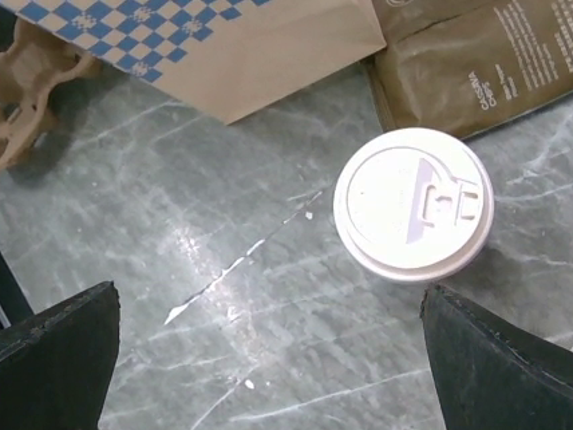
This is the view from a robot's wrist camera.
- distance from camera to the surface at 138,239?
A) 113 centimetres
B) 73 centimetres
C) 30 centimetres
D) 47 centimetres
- D
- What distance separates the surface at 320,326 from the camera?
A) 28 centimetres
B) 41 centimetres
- B
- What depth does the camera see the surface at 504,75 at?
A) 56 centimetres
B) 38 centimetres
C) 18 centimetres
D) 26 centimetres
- B
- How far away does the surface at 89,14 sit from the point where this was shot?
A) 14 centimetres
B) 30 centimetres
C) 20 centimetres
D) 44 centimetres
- B
